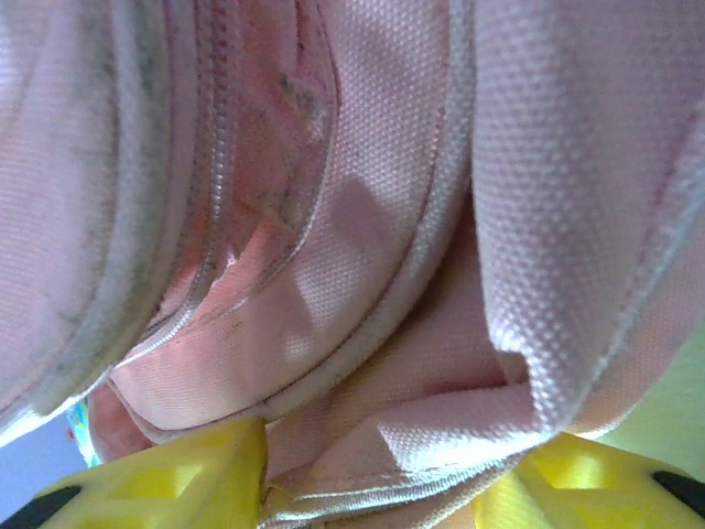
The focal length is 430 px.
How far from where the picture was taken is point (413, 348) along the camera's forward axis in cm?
7.6

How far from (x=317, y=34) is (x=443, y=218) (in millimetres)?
37

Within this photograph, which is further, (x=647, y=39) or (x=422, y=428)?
(x=422, y=428)

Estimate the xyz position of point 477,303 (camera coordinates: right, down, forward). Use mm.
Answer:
(20, 6, 70)

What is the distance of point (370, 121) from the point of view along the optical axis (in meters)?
0.071

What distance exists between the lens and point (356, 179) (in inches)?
2.94

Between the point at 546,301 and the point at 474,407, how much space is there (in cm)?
2.1

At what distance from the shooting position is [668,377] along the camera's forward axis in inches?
3.24

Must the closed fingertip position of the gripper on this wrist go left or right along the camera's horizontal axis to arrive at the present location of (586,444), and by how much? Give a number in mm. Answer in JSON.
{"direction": "right", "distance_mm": 37}

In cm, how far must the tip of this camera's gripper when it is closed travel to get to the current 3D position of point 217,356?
3.7

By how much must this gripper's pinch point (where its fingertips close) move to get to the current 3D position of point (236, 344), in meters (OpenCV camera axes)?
(-0.028, -0.019, 0.001)

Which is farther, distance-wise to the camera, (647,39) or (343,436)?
(343,436)

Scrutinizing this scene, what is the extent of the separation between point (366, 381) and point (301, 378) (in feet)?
0.045

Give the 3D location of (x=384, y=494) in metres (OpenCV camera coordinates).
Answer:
(0.005, 0.040, 0.074)

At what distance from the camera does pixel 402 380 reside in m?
0.076

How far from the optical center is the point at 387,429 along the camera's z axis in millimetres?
72

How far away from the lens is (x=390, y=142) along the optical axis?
70 millimetres

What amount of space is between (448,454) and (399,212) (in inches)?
1.53

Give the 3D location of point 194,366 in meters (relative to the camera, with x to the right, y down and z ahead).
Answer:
(-0.038, 0.024, 0.100)

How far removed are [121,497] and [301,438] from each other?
1.43 inches

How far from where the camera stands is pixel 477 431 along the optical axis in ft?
0.202

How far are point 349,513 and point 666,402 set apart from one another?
6.6 cm

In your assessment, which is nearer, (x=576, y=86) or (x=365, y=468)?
(x=576, y=86)

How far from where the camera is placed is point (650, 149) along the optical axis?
0.049 m
